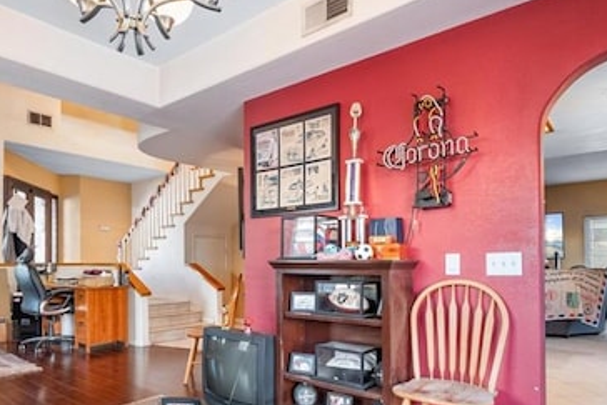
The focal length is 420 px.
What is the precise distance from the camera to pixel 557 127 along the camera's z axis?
580cm

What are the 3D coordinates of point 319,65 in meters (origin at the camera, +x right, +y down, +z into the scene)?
(0.09, -0.96, 3.22)

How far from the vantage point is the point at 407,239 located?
2.79m

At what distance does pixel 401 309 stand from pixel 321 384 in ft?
2.35

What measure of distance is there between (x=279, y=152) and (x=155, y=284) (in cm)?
478

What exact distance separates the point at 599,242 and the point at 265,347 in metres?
9.41

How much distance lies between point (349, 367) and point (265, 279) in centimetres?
117

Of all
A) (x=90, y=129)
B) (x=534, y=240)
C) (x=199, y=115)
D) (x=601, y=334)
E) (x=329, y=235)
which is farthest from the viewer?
(x=90, y=129)

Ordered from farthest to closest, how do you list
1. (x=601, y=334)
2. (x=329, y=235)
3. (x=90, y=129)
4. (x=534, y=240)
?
(x=90, y=129), (x=601, y=334), (x=329, y=235), (x=534, y=240)

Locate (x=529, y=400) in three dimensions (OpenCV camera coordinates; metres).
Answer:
(1.20, 1.08, 2.26)

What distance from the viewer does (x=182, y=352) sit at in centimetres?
489

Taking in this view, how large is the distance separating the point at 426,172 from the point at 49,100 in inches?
292

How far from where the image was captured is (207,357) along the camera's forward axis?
3082 mm

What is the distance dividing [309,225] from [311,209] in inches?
8.0

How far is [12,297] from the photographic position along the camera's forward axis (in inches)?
232

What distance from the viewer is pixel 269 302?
11.3 feet

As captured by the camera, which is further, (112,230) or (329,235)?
(112,230)

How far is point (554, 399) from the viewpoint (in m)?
3.41

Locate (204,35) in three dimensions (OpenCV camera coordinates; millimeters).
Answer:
(-786, -1256, 3379)

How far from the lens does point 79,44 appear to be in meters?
3.32

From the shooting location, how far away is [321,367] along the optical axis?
2.70 metres

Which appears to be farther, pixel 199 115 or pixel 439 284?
pixel 199 115

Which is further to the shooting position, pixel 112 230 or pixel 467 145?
pixel 112 230
